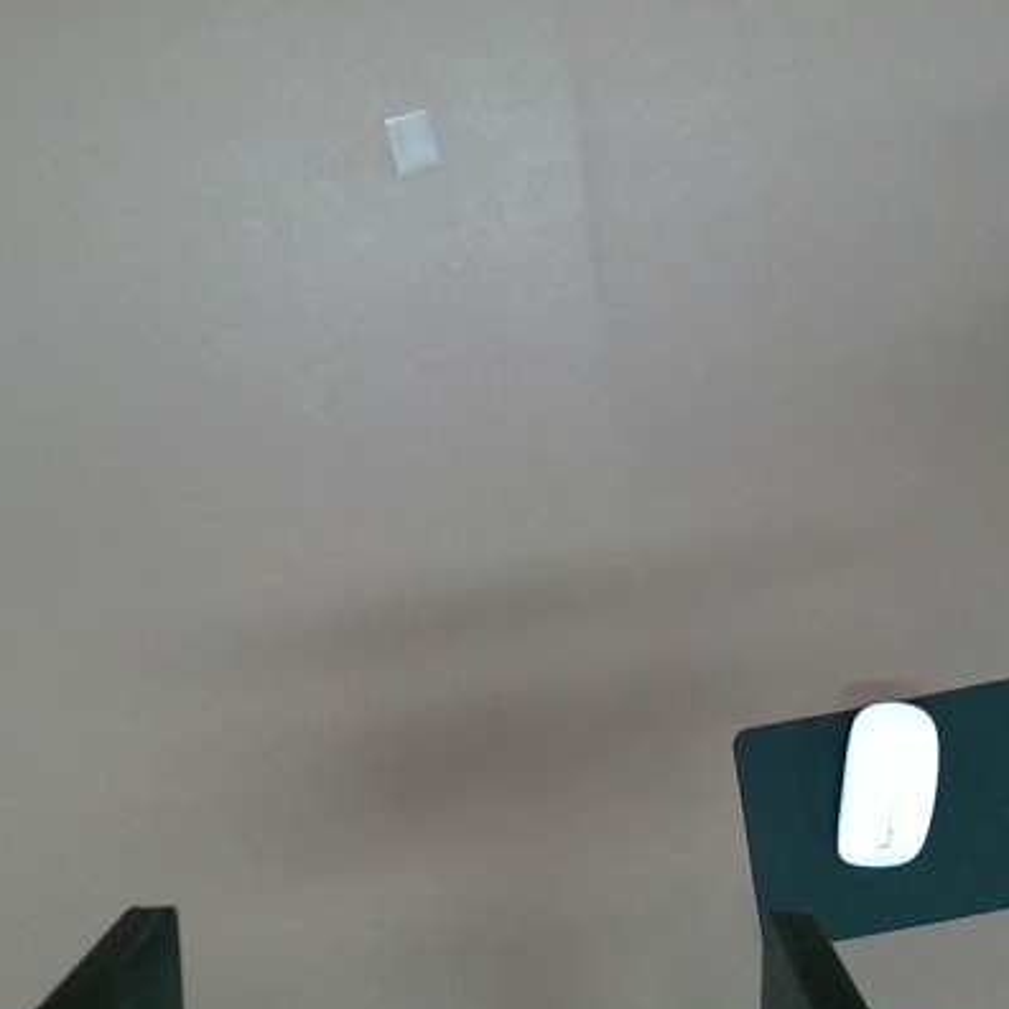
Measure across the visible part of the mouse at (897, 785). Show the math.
Real size ≈ 6.0 cm
Endpoints: (845, 780), (936, 790)
Apparent size = √((936 - 845)² + (790 - 780)²) = 92 px
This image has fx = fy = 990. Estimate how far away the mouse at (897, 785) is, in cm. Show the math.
Depth = focal length × real size / apparent size = 990 × 6.0 / 92 = 64.6 cm
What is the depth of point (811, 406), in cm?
59.1
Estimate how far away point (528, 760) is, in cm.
63.2
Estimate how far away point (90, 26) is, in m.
0.534
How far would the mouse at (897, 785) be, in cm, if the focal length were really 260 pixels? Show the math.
Depth = focal length × real size / apparent size = 260 × 6.0 / 92 = 17.0 cm
